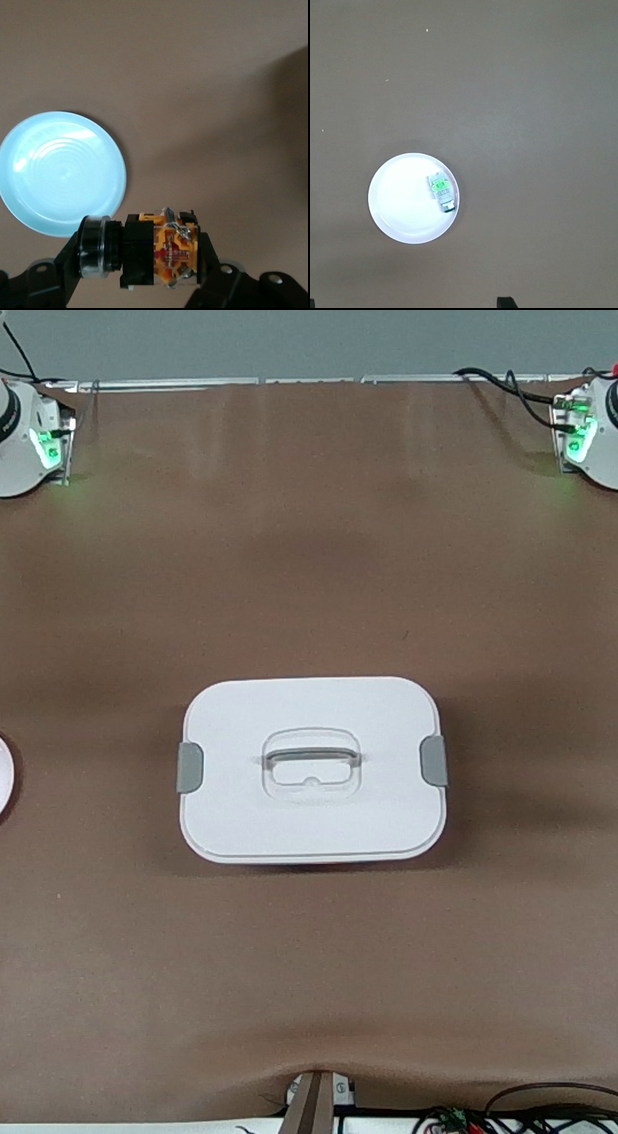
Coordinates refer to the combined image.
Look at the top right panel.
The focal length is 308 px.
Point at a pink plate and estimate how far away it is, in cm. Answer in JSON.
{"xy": [414, 198], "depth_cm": 63.4}
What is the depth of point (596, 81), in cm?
61.9
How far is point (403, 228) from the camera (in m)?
0.638
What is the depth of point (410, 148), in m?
0.633
